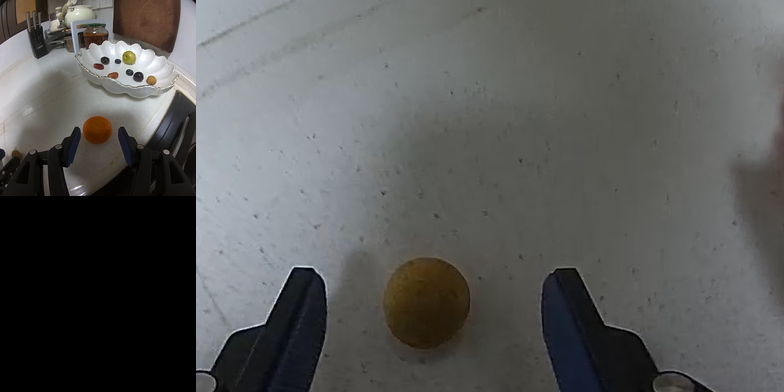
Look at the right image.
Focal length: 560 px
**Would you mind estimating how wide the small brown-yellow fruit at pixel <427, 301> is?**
2.2 centimetres

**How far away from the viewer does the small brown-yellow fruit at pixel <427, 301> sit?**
13.2 centimetres

